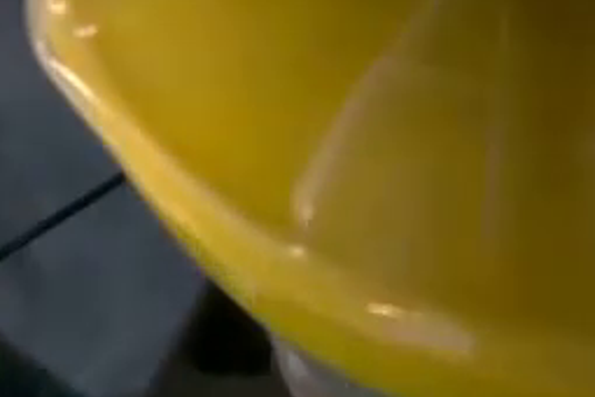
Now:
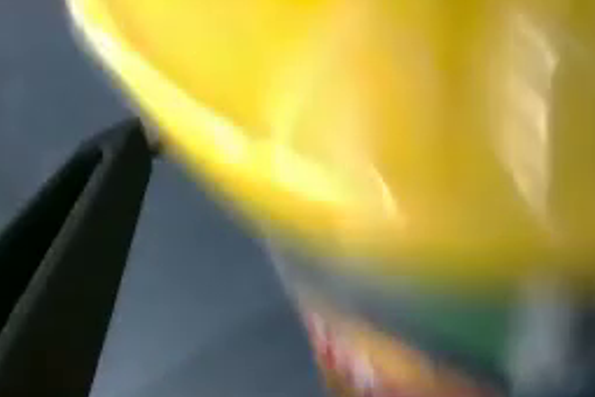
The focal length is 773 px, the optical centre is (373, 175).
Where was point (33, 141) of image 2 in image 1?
[29, 169]
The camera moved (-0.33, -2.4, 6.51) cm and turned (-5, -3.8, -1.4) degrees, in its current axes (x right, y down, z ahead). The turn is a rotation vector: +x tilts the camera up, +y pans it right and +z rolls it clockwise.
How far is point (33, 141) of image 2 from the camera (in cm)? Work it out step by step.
Match in image 1: (29, 169)
Lens distortion: small
Without the rotation = (29, 169) rotated by (5, 3.8, 1.4) degrees = (88, 95)
Disparity in x = 88 - 33 = 55 px
Pixels from centre = 88 - 373 = -285 px
Depth = (focal length * move right - pixels from centre * move ahead) / disparity = (773 * (-0.33) - (-285) * 6.51) / 55 = (-255.09 - (-1855.35)) / 55 = 1600.26 / 55 = 29.1 cm
